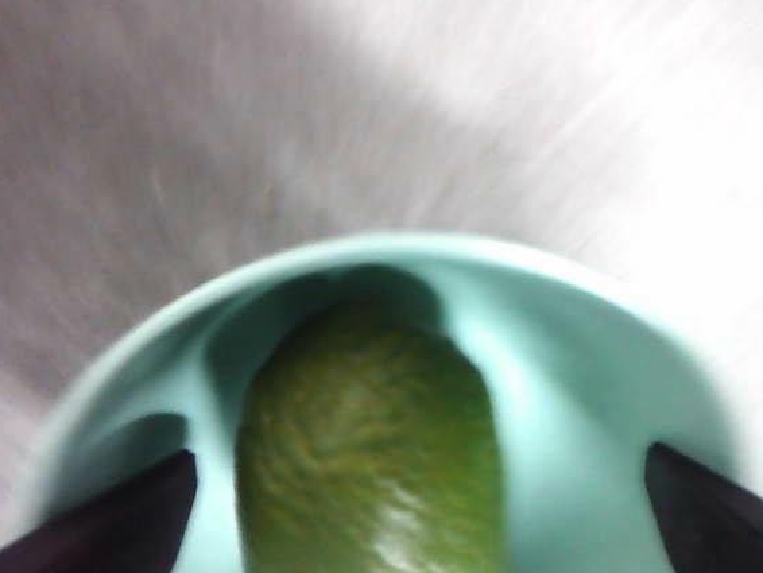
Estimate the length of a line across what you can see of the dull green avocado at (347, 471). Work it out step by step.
Physical size ≈ 5.0 cm
Edges: (237, 471), (502, 471)
Apparent size = 502 - 237 = 265 px
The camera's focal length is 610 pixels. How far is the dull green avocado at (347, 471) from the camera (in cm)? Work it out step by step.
Distance from the camera = focal length × physical size / apparent size = 610 × 5.0 / 265 = 11.5 cm
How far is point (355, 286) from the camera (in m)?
0.140
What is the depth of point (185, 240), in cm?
14.3
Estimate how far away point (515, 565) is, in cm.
15.4
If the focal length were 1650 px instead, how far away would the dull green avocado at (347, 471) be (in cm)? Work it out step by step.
Distance from the camera = focal length × physical size / apparent size = 1650 × 5.0 / 265 = 31.1 cm
